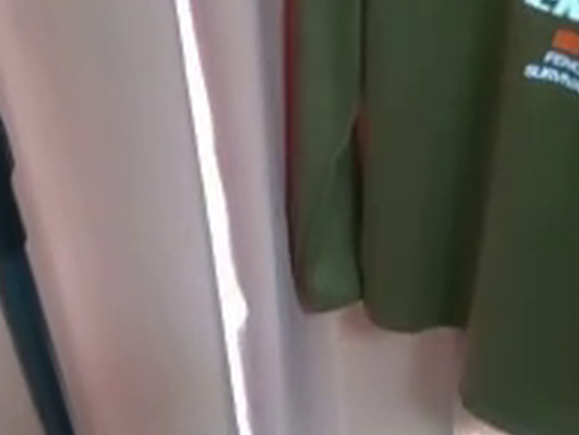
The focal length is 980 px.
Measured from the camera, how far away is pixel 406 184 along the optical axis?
597 millimetres

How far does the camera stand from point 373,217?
2.083 ft

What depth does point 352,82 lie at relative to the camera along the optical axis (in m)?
0.574

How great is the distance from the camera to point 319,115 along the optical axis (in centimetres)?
59.6

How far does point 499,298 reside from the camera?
0.592 metres

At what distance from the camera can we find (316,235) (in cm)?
66.3

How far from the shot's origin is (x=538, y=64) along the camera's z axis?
19.49 inches

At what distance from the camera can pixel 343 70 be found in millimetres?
569
